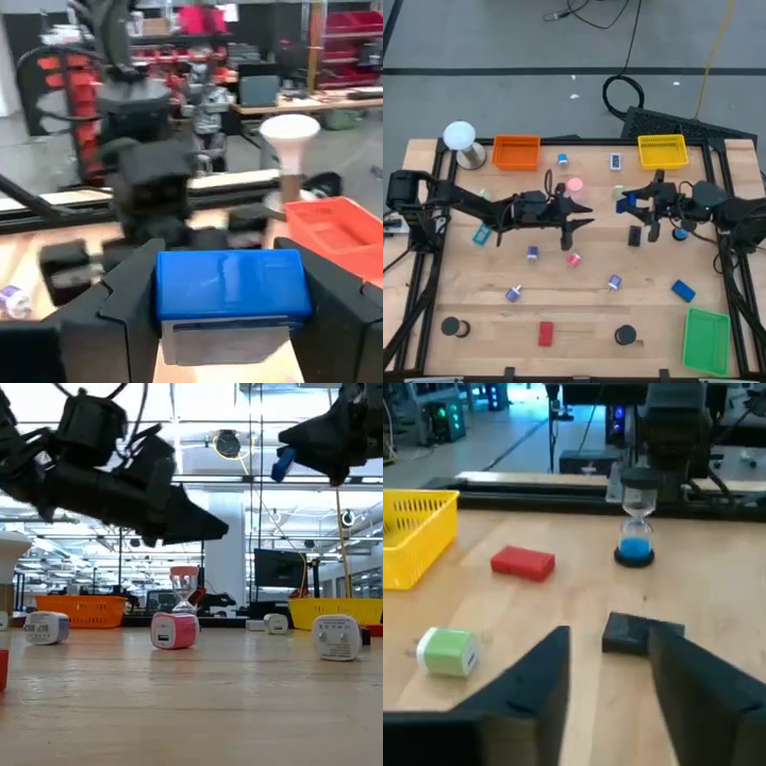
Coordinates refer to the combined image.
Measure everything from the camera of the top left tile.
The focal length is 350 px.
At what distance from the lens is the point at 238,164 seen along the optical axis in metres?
3.206

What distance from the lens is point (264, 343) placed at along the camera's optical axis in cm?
9.6

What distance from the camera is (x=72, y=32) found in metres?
2.174

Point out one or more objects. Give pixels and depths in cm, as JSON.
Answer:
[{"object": "orange tray", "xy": [344, 234], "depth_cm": 56.4}]

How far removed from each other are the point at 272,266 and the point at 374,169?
11.469ft

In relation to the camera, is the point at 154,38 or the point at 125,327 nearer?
the point at 125,327

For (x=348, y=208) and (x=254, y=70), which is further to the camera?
(x=254, y=70)

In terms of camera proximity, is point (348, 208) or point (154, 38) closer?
point (348, 208)

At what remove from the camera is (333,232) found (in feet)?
1.876

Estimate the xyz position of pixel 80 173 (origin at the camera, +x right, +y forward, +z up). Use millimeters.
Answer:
(-865, 2650, 137)

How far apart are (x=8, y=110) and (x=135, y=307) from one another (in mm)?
5118

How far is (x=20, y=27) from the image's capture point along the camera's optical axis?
3.949 m

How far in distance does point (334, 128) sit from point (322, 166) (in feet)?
4.137

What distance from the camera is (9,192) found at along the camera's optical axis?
23.79 inches

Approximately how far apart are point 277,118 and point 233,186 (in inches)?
7.56

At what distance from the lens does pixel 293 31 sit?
4006 millimetres

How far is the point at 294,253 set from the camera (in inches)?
3.40

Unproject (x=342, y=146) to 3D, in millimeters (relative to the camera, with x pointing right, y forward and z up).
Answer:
(1700, 3899, 512)
